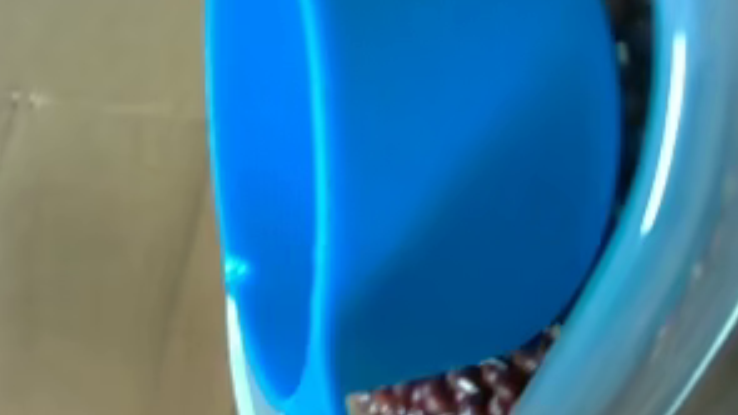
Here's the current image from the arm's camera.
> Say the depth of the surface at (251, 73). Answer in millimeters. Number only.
162
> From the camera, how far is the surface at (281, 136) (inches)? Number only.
6.4
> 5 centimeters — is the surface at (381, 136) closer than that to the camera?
No
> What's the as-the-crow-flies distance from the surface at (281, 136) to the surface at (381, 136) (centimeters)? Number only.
7.1
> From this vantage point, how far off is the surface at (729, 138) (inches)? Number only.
2.9
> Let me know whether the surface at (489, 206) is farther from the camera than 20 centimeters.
No
